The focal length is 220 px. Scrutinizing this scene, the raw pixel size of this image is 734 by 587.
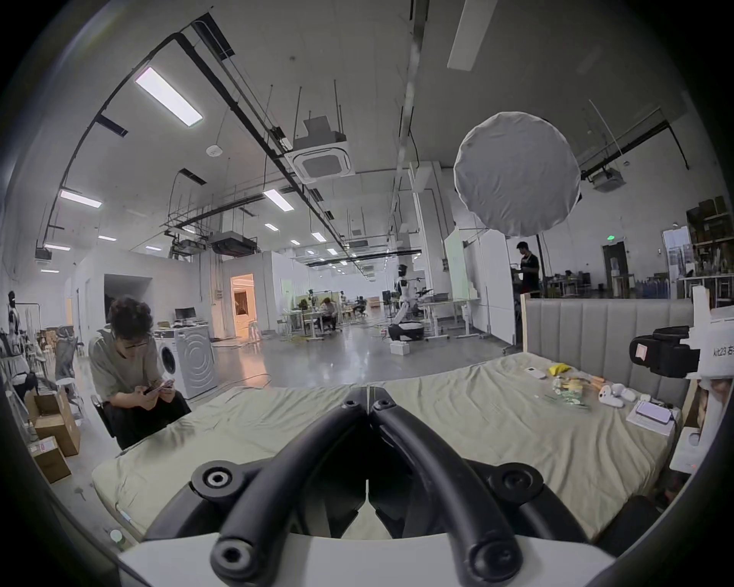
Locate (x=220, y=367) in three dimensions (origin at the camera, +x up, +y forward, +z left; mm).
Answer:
(-1383, 3395, 2803)

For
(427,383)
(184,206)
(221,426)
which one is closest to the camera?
(221,426)

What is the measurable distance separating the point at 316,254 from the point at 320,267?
2.359 ft

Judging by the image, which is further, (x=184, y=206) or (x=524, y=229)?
(x=184, y=206)

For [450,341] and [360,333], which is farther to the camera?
[360,333]

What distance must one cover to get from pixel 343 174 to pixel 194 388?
405.9 centimetres

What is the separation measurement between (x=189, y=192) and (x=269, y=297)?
4826 millimetres

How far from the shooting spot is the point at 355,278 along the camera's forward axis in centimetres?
794.0

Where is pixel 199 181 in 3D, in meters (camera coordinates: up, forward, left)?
(3.609, 4.967, 5.333)

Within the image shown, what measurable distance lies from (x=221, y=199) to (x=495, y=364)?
8728 mm

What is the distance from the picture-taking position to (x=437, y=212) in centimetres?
619.0

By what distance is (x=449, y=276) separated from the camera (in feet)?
19.464

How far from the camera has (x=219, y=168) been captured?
4.736 meters

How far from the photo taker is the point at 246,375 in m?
2.929

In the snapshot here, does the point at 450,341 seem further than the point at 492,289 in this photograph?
Yes

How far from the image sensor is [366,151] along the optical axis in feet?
17.879

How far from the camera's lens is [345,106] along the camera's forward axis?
12.299ft

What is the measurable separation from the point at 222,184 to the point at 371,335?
21.946 ft

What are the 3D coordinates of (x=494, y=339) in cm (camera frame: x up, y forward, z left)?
(-78.0, 334.3, -222.0)

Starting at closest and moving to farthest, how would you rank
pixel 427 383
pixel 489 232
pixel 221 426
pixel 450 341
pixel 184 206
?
pixel 221 426
pixel 427 383
pixel 489 232
pixel 450 341
pixel 184 206

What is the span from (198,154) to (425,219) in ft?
22.579

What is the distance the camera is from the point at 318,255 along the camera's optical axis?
8.327m

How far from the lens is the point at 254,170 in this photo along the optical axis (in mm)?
5275
